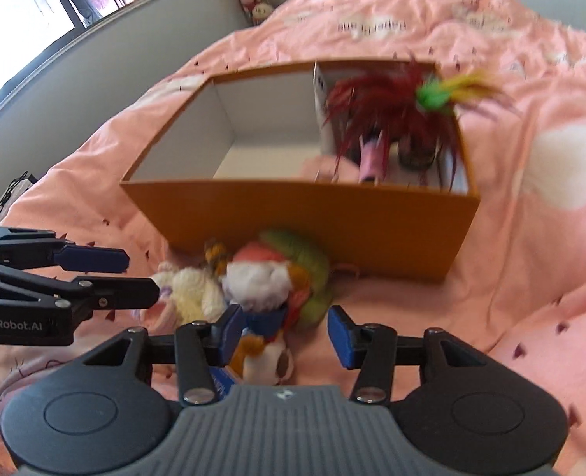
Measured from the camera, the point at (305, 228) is 21.8 centimetres away.
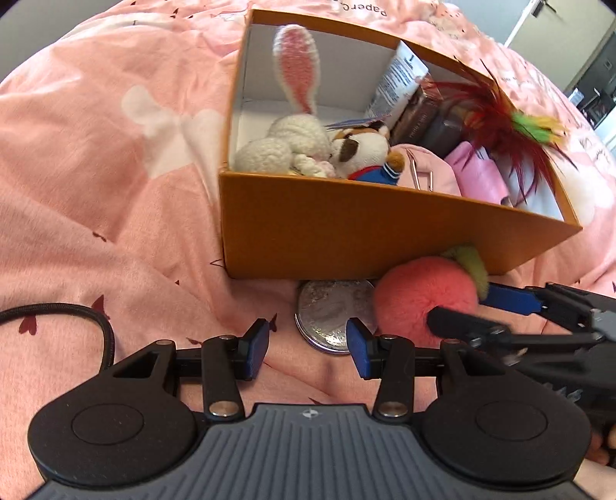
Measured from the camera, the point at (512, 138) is 20.9 centimetres away.
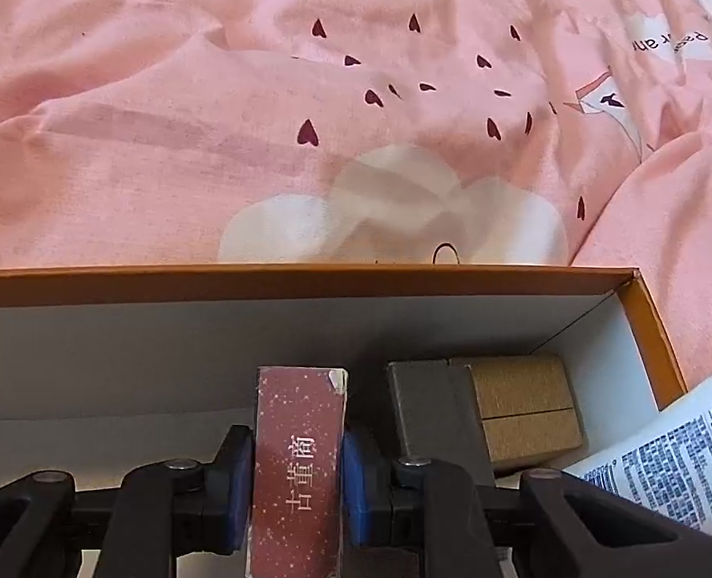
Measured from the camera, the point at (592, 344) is 23.4 centimetres away.
